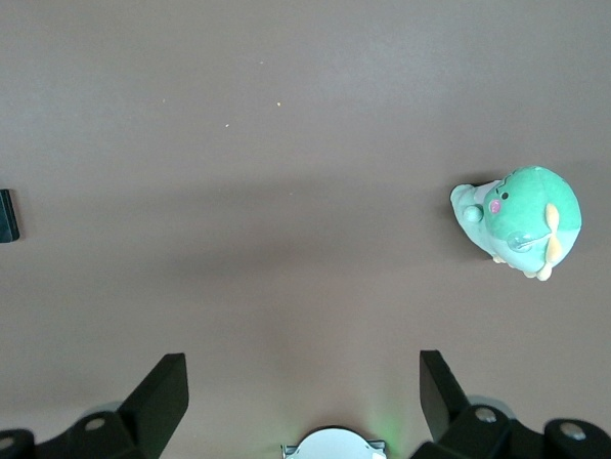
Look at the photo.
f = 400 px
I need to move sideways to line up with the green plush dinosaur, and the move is 22.1 centimetres right.
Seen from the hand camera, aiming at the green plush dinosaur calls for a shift up.
